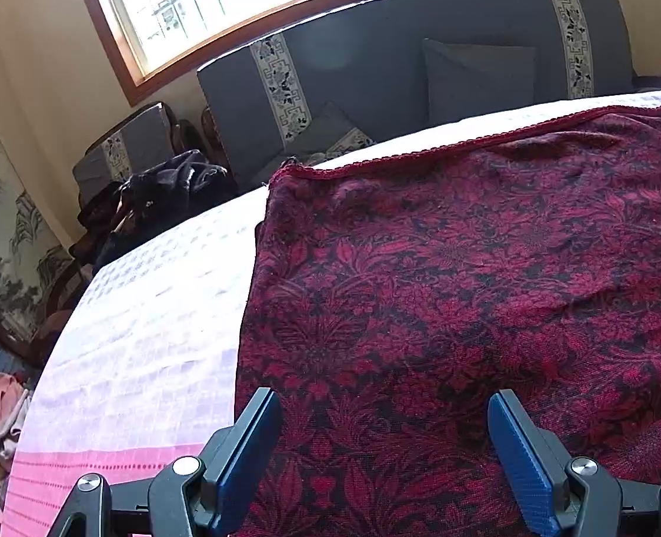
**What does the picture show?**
A two-jawed gripper is held over a dark red and black floral cloth lying on a pale checked cover with a pink border.

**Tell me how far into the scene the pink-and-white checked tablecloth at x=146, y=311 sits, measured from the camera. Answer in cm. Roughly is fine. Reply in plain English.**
Measured from the camera, the pink-and-white checked tablecloth at x=146, y=311 is 34 centimeters away.

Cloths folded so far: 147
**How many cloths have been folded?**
So far, 147 cloths have been folded.

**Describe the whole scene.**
A dark red floral cloth is spread over a pale checked cover with a pink border, with two gripper jaws in the foreground. Behind it are a grey sofa with patterned bands and cushions, and a chair with a dark, shiny item by it. A wood-framed window lets in bright light at the upper left.

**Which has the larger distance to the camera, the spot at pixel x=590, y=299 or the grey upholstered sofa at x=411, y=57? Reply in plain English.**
Of the spot at pixel x=590, y=299 and the grey upholstered sofa at x=411, y=57, the one farther from the camera is the grey upholstered sofa at x=411, y=57.

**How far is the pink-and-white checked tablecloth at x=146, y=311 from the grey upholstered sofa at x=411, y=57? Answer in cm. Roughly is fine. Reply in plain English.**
Going straight from the pink-and-white checked tablecloth at x=146, y=311 to the grey upholstered sofa at x=411, y=57 covers 105 centimeters.

